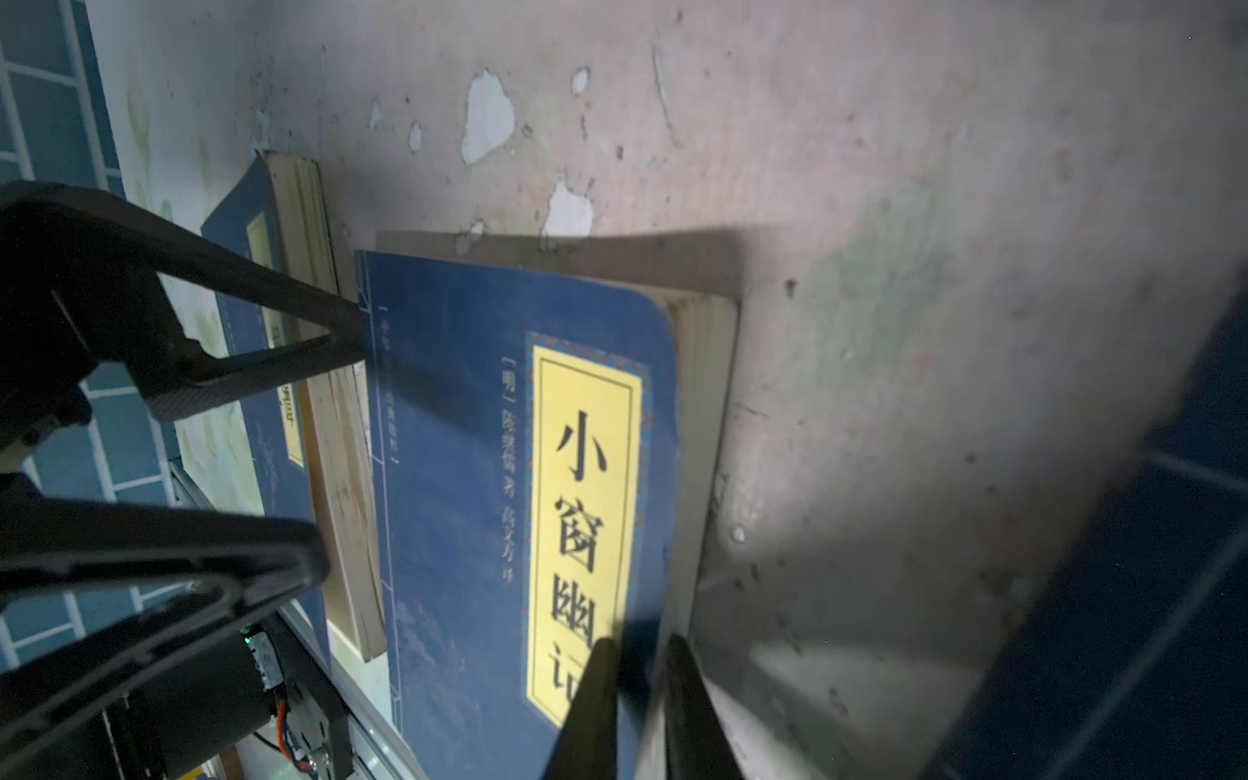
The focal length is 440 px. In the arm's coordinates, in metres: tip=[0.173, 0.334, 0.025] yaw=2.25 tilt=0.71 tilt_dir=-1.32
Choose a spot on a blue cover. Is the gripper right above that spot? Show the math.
Blue cover: pixel (457, 320)
Spot straight below the gripper: (660, 630)
Error right in the picture ≈ -0.048 m
Error up in the picture ≈ 0.067 m
Picture right, in the arm's axes = (cos(yaw), sin(yaw)) = (cos(2.25), sin(2.25)) = (-0.628, 0.778)
Picture up, in the arm's axes = (-sin(yaw), cos(yaw)) = (-0.778, -0.628)
Move = error right × picture right + error up × picture up = -0.048 × (-0.628, 0.778) + 0.067 × (-0.778, -0.628) = (-0.022, -0.079) m
Goal = tip + move = (0.173, 0.334) + (-0.022, -0.079) = (0.151, 0.255) m
Length of the move = √((-0.022)² + (-0.079)²) = 0.082 m
Lined up (within 0.02 m)? 0.082 ≥ 0.02, so no
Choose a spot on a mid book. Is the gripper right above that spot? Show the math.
Mid book: pixel (548, 385)
Spot straight below the gripper: (660, 630)
Error right in the picture ≈ -0.017 m
Error up in the picture ≈ 0.055 m
Picture right, in the arm's axes = (cos(yaw), sin(yaw)) = (cos(2.25), sin(2.25)) = (-0.628, 0.778)
Picture up, in the arm's axes = (-sin(yaw), cos(yaw)) = (-0.778, -0.628)
Move = error right × picture right + error up × picture up = -0.017 × (-0.628, 0.778) + 0.055 × (-0.778, -0.628) = (-0.032, -0.048) m
Goal = tip + move = (0.173, 0.334) + (-0.032, -0.048) = (0.141, 0.286) m
Length of the move = √((-0.032)² + (-0.048)²) = 0.058 m
Lined up (within 0.02 m)? 0.058 ≥ 0.02, so no
